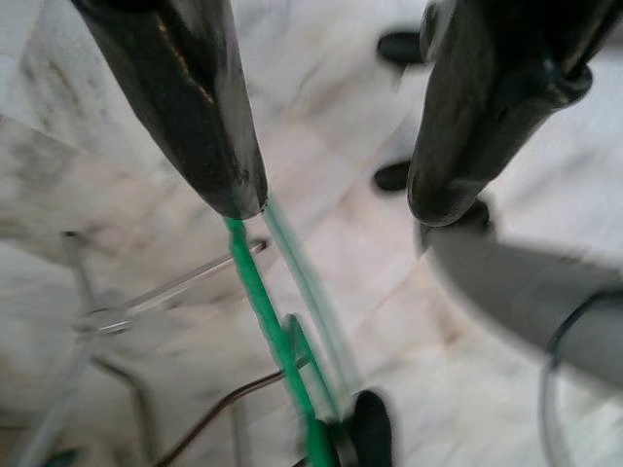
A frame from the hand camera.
[INFO] sensor-to-point at 271,113 distance: 75.7 centimeters
[INFO] camera range to the point at 506,251: 35.0 centimeters
[INFO] camera depth of the point at 298,142: 78.1 centimeters
